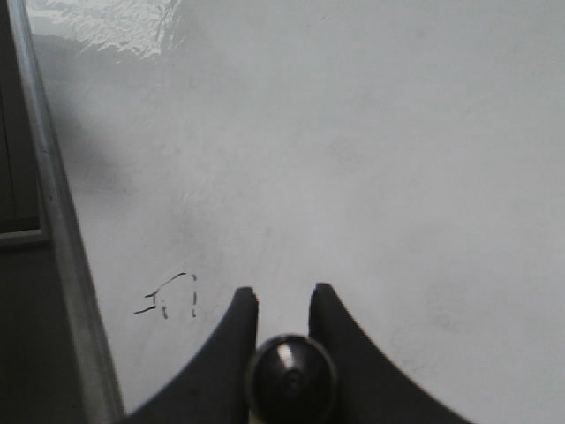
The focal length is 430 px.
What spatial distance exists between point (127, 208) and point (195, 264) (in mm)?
70

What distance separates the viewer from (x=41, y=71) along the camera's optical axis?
377 mm

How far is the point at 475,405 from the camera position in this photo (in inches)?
6.44

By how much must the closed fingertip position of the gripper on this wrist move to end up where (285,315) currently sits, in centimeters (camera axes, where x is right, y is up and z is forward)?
(-0.1, -2.2, 8.8)

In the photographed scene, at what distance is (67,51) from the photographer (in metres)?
0.383

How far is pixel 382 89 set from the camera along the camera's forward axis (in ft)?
0.801

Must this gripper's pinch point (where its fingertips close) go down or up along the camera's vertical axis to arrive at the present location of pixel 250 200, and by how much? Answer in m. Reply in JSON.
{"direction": "up", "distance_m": 0.033}

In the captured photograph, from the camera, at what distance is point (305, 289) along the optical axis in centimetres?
20.7

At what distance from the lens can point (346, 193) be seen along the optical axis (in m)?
0.222

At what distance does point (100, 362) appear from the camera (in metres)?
0.226

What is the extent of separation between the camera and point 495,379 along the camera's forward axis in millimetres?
165

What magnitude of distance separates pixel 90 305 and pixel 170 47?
20.3cm

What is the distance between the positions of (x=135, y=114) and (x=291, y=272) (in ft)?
0.594

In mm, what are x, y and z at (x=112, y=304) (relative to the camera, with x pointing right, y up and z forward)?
(-97, -56, 242)

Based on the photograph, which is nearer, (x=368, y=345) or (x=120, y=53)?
(x=368, y=345)

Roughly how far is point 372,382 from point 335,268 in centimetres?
13.6

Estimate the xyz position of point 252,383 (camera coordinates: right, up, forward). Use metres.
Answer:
(-0.006, -0.030, 0.073)

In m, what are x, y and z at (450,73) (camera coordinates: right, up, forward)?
(0.088, 0.069, 0.233)

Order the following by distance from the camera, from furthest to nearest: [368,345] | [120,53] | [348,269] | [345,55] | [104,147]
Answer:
[120,53] → [104,147] → [345,55] → [348,269] → [368,345]

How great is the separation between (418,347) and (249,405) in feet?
0.411

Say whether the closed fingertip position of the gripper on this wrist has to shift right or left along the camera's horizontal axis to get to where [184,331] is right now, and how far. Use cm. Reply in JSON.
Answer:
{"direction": "left", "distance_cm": 5.2}

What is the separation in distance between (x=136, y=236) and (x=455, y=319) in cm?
18.1

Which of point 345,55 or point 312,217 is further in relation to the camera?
point 345,55

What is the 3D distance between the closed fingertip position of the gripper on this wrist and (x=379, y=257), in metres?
0.095

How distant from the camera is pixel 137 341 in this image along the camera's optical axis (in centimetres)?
22.7

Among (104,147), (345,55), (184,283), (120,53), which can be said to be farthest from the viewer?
(120,53)
